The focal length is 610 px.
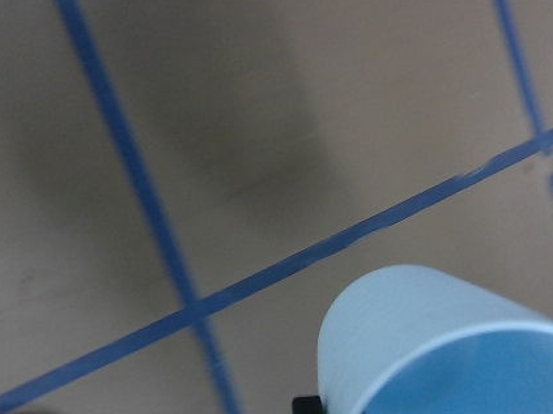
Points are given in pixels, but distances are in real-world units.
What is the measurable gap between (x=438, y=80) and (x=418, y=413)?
20.0 cm

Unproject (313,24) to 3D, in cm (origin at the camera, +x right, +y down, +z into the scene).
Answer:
(1.9, -9.7, 32.5)

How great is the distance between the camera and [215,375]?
319 millimetres

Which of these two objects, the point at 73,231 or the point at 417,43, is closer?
the point at 73,231

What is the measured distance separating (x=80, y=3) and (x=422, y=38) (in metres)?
0.183

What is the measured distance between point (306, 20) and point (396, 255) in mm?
139

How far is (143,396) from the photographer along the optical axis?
0.309 meters

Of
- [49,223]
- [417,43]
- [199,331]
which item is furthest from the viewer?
[417,43]

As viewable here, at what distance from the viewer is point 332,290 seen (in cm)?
33.5

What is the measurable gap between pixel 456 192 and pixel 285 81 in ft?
0.392

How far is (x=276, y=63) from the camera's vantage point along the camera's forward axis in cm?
32.1

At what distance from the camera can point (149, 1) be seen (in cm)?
30.2

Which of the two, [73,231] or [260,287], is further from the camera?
[260,287]

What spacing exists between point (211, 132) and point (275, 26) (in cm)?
6.5

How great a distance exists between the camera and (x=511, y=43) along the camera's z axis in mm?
357

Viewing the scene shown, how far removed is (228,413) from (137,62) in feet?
0.617

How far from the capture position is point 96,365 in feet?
0.991

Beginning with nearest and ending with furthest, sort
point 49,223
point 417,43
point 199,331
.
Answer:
1. point 49,223
2. point 199,331
3. point 417,43

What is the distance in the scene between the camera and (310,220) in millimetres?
329

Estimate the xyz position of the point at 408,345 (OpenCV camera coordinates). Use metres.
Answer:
(0.030, 0.032, 0.137)

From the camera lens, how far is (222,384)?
0.320 metres

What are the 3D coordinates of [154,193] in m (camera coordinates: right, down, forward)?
(-0.061, -0.007, 0.306)

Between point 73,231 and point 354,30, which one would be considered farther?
point 354,30
